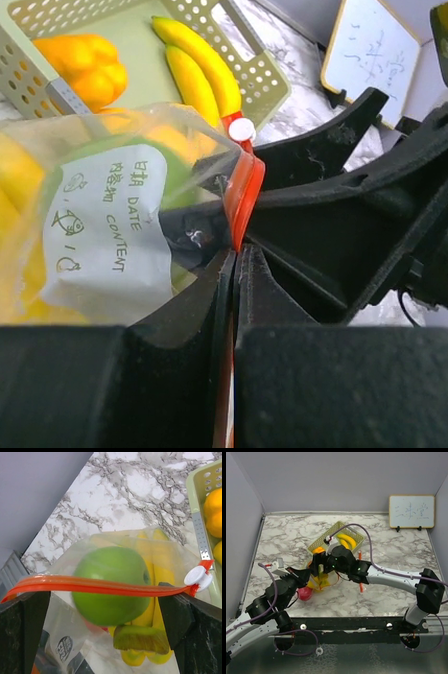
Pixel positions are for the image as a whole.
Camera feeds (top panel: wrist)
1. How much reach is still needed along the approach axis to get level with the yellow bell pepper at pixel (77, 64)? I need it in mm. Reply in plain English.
To be level with the yellow bell pepper at pixel (77, 64), the gripper must still advance 202 millimeters.
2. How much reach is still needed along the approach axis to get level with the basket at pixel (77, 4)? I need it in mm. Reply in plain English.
To be level with the basket at pixel (77, 4), the gripper must still advance 298 millimeters.
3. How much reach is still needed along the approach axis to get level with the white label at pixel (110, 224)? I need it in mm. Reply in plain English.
To be level with the white label at pixel (110, 224), the gripper must still advance 6 millimeters.
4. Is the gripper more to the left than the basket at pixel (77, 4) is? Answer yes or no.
no
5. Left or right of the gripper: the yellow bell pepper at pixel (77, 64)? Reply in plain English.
The side of the gripper that the yellow bell pepper at pixel (77, 64) is on is the left.
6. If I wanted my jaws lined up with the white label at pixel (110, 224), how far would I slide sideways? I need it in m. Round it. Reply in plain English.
Measured left/right from the fingertips, the white label at pixel (110, 224) sits 0.05 meters left.
